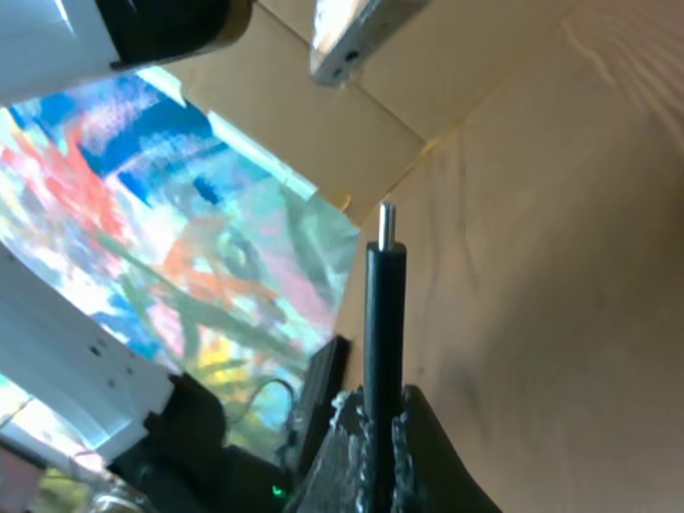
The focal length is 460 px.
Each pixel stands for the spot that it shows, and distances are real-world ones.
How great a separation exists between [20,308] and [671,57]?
52.1 cm

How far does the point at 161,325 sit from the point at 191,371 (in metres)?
0.157

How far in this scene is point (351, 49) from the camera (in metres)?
0.100

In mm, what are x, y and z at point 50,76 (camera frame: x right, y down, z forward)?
(-147, -91, 241)

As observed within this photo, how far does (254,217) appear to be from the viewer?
0.914 metres

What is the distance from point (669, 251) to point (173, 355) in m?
1.151

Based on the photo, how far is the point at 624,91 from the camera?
38.1 cm

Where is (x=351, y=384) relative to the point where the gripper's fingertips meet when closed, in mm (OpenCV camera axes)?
(5, 99, 389)

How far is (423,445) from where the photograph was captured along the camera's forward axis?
7.1 centimetres

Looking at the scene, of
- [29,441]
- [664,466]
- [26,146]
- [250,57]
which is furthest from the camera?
[29,441]

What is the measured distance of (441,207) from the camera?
0.572 m

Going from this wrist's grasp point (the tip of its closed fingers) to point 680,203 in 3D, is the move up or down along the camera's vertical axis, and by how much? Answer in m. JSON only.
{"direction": "up", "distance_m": 0.066}

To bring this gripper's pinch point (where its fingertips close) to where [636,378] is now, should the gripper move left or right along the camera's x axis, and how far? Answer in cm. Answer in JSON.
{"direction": "right", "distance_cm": 14.1}

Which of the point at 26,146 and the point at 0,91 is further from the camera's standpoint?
the point at 26,146

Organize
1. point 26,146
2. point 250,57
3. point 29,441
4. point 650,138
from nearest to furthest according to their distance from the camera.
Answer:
point 650,138, point 250,57, point 26,146, point 29,441

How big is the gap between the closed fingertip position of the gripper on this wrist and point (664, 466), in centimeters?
16.9

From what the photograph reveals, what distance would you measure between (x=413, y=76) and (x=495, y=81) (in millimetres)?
124

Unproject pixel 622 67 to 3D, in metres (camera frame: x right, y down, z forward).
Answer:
(0.259, -0.175, 0.408)

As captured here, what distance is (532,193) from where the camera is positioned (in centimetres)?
40.9

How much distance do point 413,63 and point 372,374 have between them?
69.8 cm

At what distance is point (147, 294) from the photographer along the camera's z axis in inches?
42.73

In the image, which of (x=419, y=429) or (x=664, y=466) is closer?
(x=419, y=429)

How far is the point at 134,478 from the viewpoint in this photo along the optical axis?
347 mm

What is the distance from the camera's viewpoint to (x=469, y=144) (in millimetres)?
619

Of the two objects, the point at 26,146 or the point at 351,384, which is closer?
the point at 351,384

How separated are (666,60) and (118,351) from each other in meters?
0.492

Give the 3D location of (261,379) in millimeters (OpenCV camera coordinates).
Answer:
(-200, 311, 1181)
